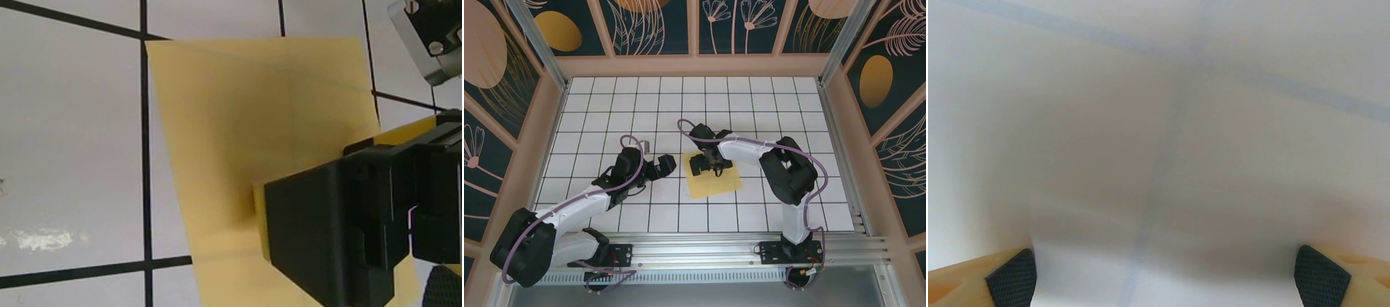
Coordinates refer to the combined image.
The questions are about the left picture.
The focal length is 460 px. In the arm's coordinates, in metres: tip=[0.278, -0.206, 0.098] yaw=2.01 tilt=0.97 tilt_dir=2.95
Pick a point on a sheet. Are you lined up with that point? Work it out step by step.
Sheet: at (279, 115)
Going straight down, the gripper lands at: (32, 268)
Gap right in the picture ~ 0.133 m
Gap up in the picture ~ 0.079 m
Picture right, in the arm's axes = (cos(yaw), sin(yaw)) = (cos(2.01), sin(2.01)) = (-0.425, 0.905)
Picture up, in the arm's axes = (-sin(yaw), cos(yaw)) = (-0.905, -0.425)
Move = gap right * picture right + gap up * picture up = 0.133 * (-0.425, 0.905) + 0.079 * (-0.905, -0.425) = (-0.128, 0.087) m
New position = tip + move = (0.278, -0.206) + (-0.128, 0.087) = (0.150, -0.119) m
Distance to move = sqrt((-0.128)**2 + 0.087**2) = 0.155 m
Lined up (within 0.02 m)? 0.155 >= 0.02, so no
